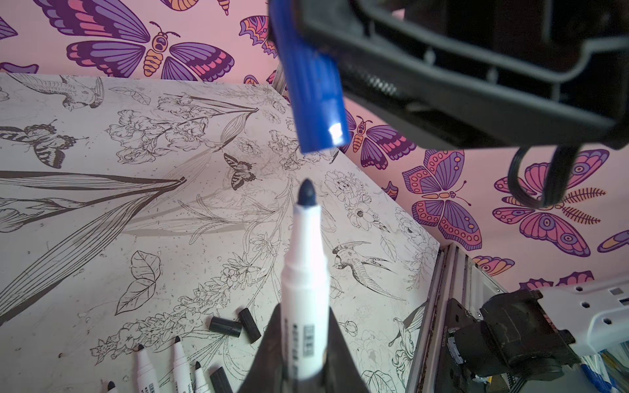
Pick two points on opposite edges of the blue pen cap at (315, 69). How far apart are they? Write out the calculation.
Real span ≈ 1.3 cm
Edges: (285, 78), (337, 64)
Span in pixels = sqrt((337 - 285)^2 + (78 - 64)^2) = 54 px
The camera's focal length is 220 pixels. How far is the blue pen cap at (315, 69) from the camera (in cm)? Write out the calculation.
Depth = focal length * real span / span in pixels = 220 * 1.3 / 54 = 5.3 cm
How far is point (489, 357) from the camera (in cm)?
31.7
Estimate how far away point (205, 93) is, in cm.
55.0
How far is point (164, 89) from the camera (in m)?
0.485
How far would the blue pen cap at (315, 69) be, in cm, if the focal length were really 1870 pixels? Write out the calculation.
Depth = focal length * real span / span in pixels = 1870 * 1.3 / 54 = 45.0 cm
